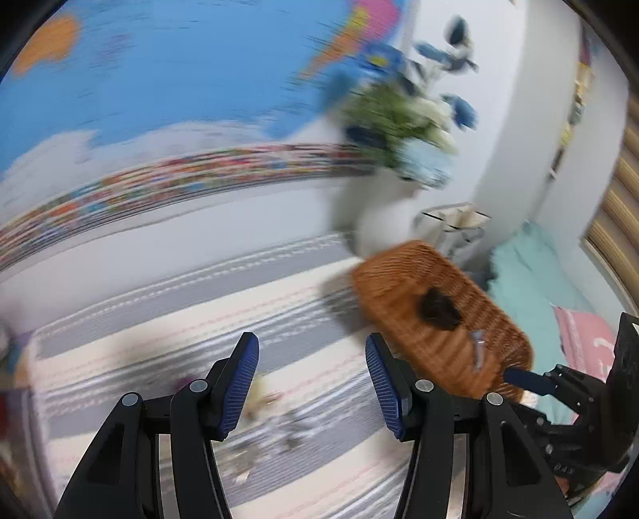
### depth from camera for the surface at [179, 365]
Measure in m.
It's roughly 0.247 m from the lens.

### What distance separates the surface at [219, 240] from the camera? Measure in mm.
342 mm.

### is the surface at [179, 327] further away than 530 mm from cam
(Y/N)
N.

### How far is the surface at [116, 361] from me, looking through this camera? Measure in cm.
The surface at [116, 361] sits about 22.1 cm away.

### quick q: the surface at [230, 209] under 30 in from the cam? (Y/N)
Y.

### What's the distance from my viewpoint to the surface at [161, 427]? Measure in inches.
The depth is 2.5 in.

